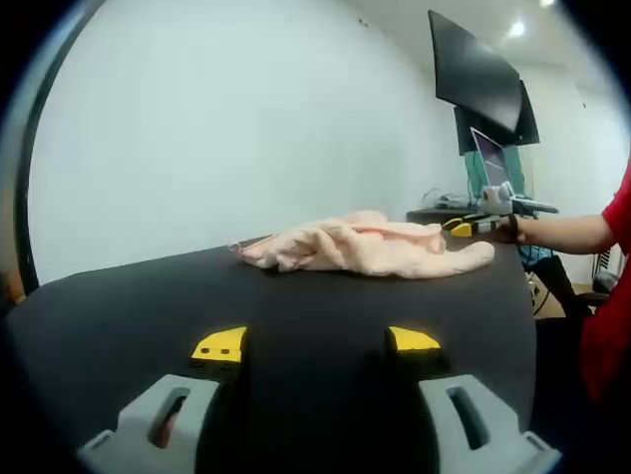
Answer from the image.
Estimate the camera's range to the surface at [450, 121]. approx. 169.6 cm
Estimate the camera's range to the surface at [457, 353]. approx. 10.2 cm
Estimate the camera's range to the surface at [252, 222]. approx. 68.4 cm
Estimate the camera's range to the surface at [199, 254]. approx. 49.7 cm
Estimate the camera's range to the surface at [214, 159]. approx. 57.5 cm
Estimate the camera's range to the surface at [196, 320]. approx. 17.5 cm
